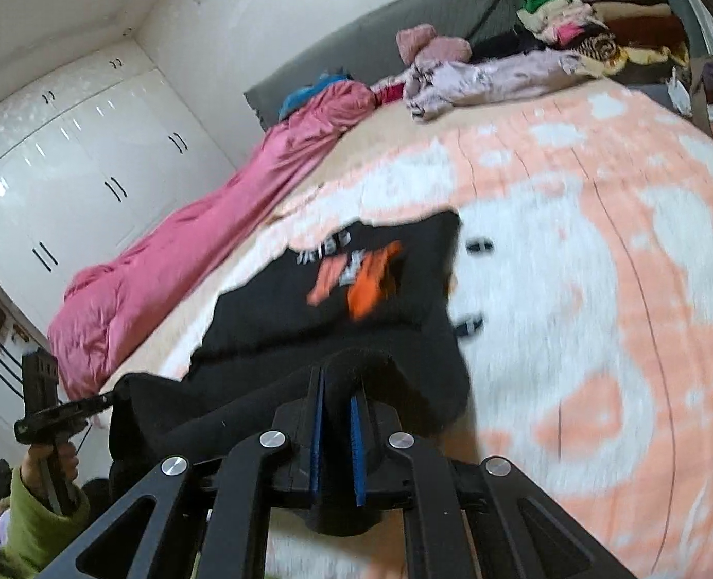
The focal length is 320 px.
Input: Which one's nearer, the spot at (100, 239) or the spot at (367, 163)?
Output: The spot at (367, 163)
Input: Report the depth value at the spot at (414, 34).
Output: 4.3 ft
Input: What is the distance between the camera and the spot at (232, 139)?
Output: 8.7 ft
